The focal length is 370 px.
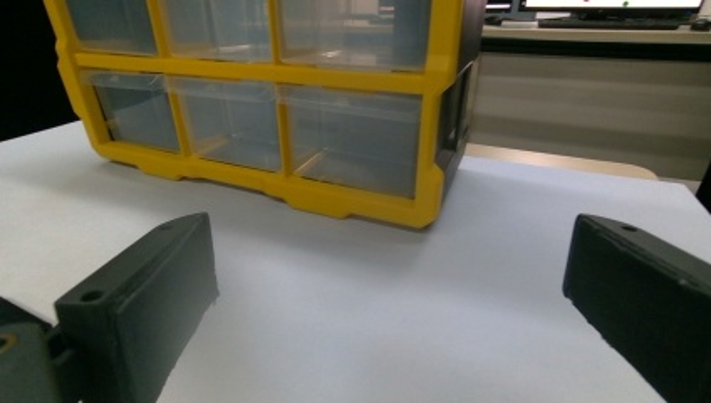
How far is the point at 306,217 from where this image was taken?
31.1 cm

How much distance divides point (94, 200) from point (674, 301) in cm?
41.1

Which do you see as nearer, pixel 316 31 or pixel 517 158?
pixel 316 31

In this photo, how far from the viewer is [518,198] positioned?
333 millimetres

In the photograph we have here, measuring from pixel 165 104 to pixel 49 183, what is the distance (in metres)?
0.152

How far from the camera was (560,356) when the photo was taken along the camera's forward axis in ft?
0.614

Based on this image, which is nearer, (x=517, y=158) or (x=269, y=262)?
(x=269, y=262)

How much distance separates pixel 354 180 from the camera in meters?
0.302

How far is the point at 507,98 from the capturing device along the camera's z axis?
4.438 ft

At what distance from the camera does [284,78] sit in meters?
0.278

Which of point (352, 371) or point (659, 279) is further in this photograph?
point (352, 371)

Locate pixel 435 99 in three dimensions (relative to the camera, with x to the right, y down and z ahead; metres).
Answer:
(0.052, -0.066, 0.237)

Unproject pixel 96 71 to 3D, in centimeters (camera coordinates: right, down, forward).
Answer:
(-25.9, -13.0, 36.3)

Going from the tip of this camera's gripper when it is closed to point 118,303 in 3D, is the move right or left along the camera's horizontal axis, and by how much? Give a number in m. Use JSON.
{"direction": "left", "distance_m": 0.047}

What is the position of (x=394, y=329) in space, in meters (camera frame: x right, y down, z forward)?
(0.023, 0.073, 0.205)

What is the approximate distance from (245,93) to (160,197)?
137 mm

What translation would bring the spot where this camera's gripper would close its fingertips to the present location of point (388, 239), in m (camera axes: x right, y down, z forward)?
(0.017, 0.023, 0.169)

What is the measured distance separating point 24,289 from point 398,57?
28.9 cm

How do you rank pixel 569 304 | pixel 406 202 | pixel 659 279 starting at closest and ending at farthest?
pixel 659 279 → pixel 569 304 → pixel 406 202

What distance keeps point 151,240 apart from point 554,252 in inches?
10.47

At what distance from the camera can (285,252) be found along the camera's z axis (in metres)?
0.269

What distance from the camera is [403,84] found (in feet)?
0.792

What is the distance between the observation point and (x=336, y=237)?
0.285 meters

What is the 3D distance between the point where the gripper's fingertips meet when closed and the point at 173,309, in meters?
0.062

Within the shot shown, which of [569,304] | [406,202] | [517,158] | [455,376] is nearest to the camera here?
[455,376]

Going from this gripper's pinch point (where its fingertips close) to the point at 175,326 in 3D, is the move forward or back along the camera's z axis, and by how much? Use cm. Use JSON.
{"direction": "back", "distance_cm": 3.8}

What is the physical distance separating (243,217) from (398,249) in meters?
0.135
